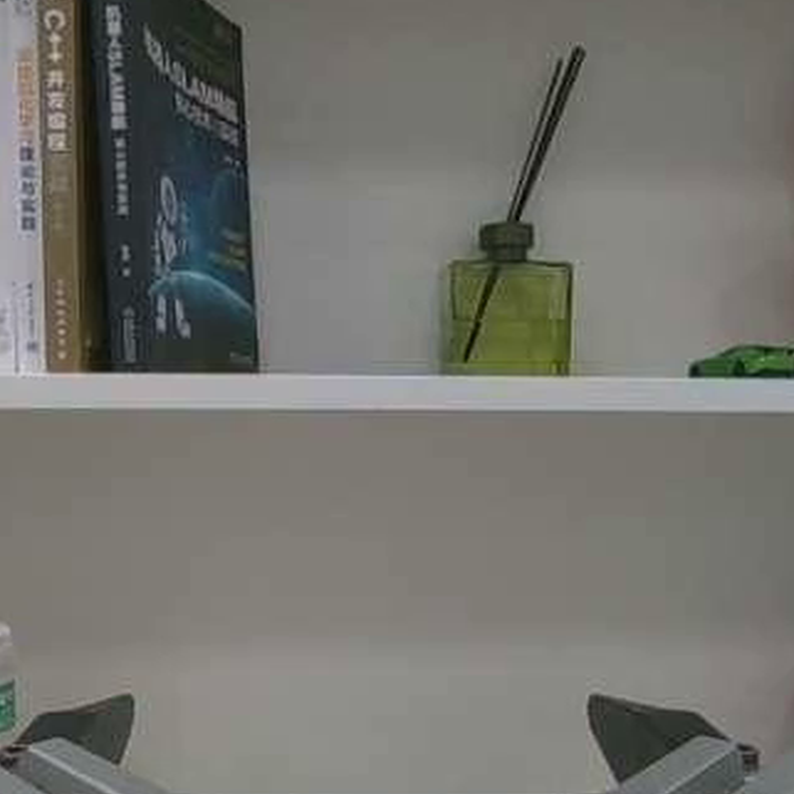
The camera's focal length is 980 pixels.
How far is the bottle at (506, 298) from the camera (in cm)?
72.2
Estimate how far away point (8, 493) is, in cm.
73.8
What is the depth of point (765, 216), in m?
0.77
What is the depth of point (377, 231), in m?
0.74
